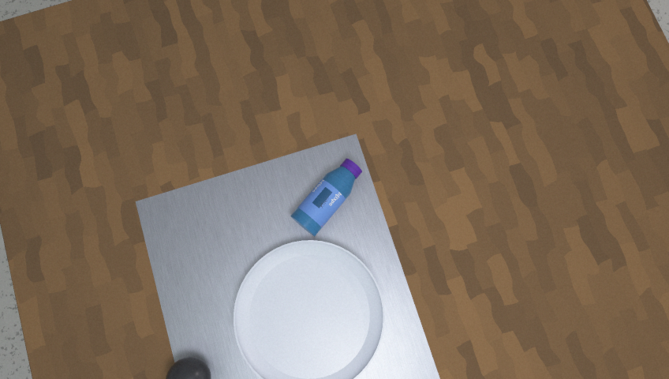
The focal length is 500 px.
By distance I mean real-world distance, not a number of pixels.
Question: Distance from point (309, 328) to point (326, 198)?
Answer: 18 cm

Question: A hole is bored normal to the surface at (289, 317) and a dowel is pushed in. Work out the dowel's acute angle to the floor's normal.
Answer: 0 degrees

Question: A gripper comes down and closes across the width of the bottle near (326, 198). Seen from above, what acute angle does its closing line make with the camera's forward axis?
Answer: 50 degrees

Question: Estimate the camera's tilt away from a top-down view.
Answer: 11 degrees

